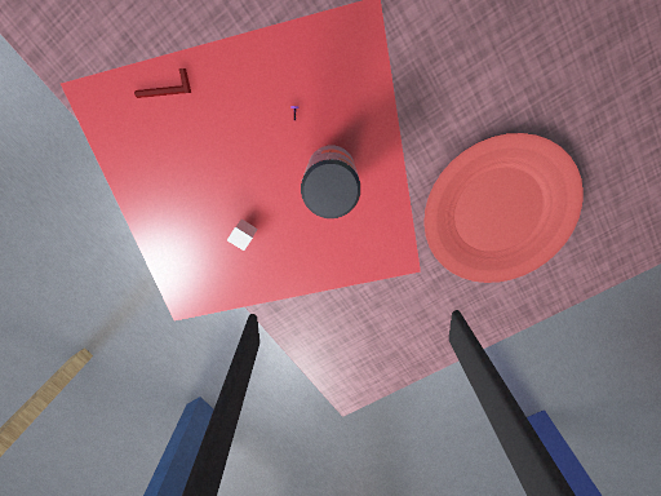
The horizontal offset in the image from the tool tip to the hex key is 22cm to the left.
Considering the can and the block, the one nearest the gripper tips turns out to be the can.
The axial distance from the jaws to the hex key is 36cm.
The gap from the gripper tips to the plate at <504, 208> is around 44cm.
Aligning the TCP with the point at <177, 203> requires a shift to the left.
To center on the point at <462, 182>, the arm must translate right.
Relative to the end effector, the point at <245, 194> falls on the left.
